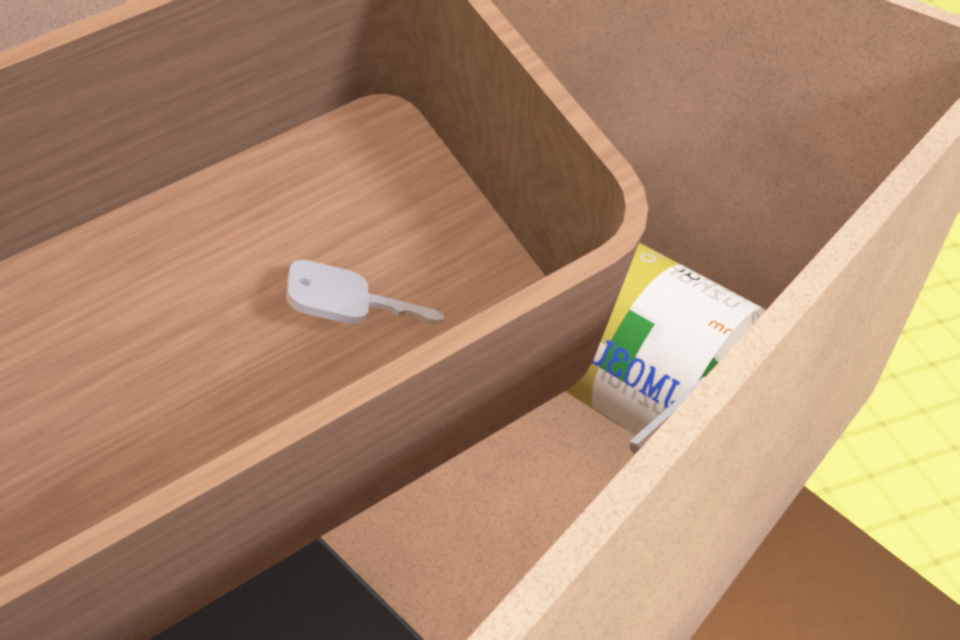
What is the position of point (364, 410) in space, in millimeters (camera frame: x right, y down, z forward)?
(-27, 21, 236)

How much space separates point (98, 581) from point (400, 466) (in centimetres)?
8.9

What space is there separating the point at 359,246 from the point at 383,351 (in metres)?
0.040

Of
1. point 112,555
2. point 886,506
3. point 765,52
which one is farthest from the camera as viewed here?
point 886,506

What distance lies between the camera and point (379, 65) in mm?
356

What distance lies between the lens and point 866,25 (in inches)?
13.48

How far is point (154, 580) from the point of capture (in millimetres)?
246

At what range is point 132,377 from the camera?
0.313 m

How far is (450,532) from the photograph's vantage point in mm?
382

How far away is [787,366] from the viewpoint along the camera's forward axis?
9.74 inches

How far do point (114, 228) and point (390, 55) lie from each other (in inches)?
4.34

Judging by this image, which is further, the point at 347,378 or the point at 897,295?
the point at 897,295

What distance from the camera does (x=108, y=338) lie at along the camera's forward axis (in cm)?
31.8

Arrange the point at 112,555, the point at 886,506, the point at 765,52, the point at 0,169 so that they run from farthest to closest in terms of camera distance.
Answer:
the point at 886,506
the point at 765,52
the point at 0,169
the point at 112,555

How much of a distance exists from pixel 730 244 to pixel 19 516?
0.294m

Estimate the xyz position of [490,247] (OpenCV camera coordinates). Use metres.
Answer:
(0.004, -0.025, 0.343)

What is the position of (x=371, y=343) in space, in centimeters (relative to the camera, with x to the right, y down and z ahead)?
(-3.5, 0.7, 32.4)

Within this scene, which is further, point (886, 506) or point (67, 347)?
point (886, 506)

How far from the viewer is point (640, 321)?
1.226ft

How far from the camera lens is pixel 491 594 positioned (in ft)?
1.197

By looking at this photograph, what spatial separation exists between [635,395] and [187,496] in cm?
19.7

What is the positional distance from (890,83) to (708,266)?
125 millimetres
